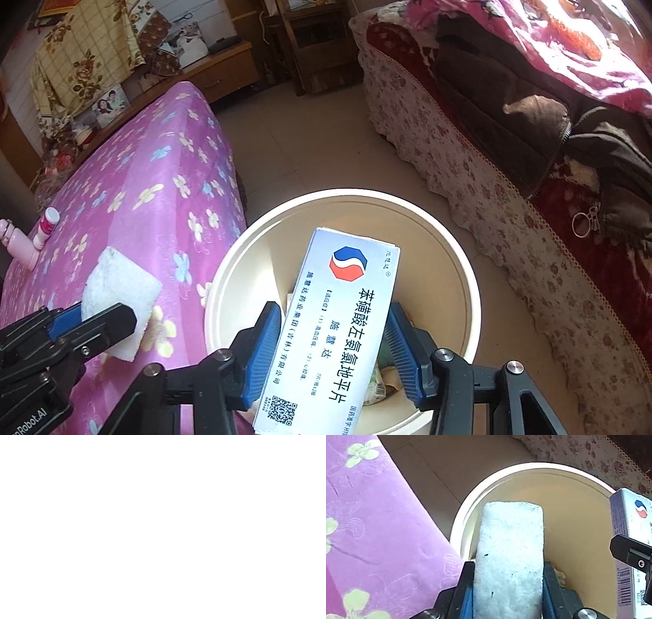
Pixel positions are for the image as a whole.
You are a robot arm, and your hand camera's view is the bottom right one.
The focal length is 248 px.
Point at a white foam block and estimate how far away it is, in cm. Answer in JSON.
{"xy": [510, 563], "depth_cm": 10.3}
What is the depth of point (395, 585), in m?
0.140
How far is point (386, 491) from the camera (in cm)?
17.9
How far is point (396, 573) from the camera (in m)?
0.145
